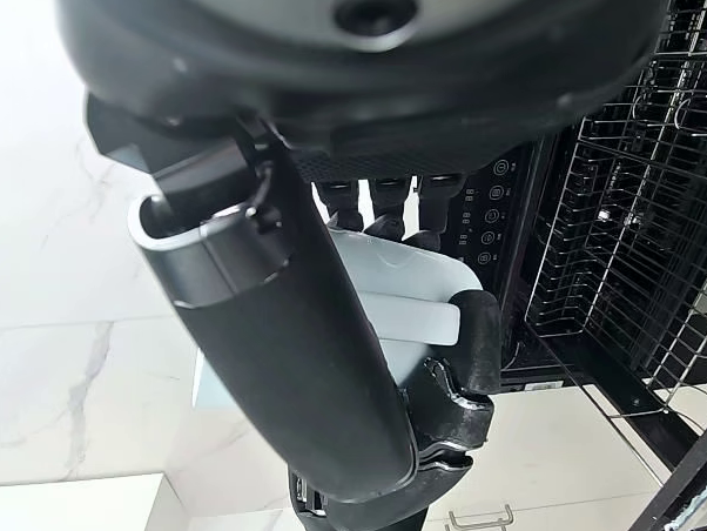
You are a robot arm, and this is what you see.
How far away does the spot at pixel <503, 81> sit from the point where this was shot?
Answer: 48 mm
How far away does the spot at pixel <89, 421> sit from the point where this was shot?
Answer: 714 mm
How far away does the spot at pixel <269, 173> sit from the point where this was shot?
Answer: 56 mm
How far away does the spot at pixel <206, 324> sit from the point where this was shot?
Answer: 61 mm
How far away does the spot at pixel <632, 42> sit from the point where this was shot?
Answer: 47 mm
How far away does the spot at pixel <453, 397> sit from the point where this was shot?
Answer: 104 mm
